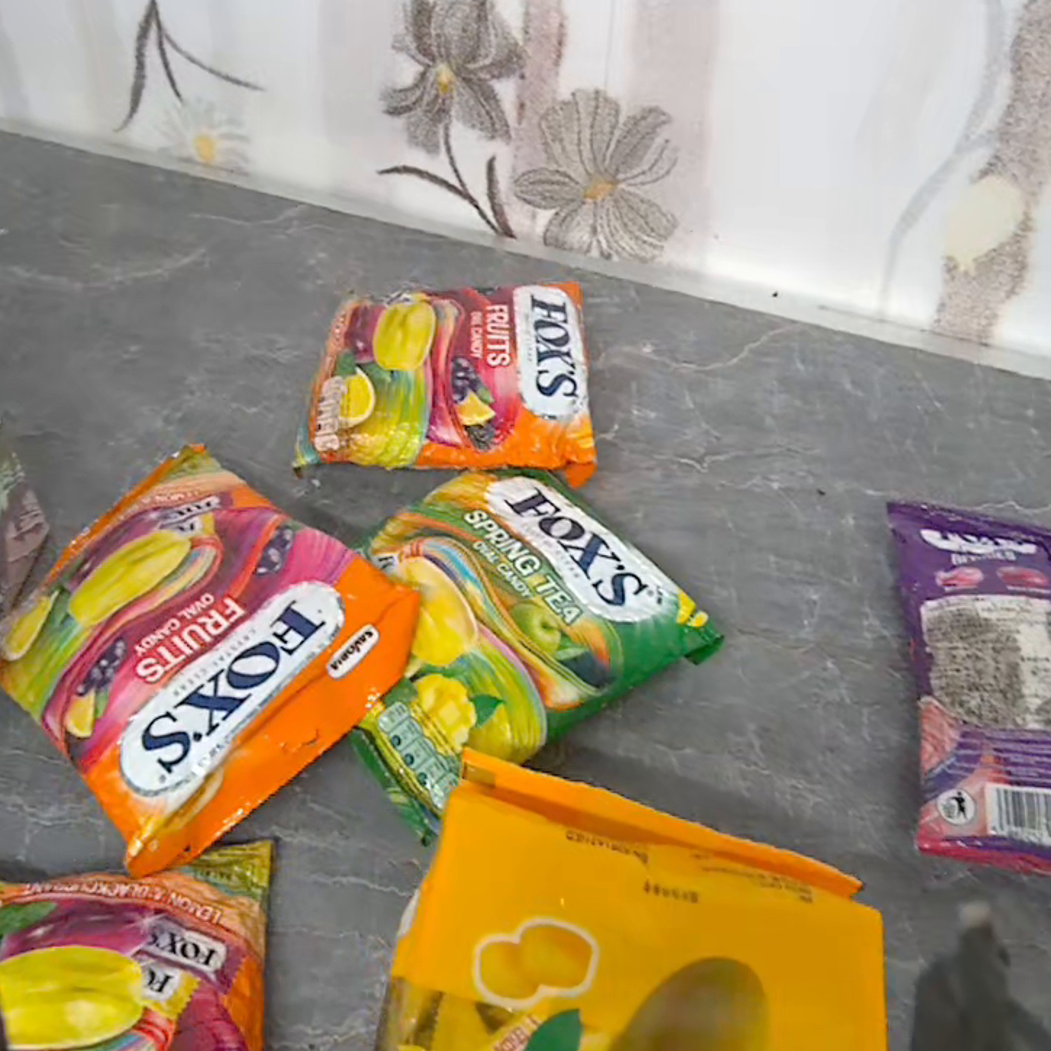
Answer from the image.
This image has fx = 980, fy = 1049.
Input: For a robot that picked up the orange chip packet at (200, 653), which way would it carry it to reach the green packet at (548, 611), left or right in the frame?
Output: Right
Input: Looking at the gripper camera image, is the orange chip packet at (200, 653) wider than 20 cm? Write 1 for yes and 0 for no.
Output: 0
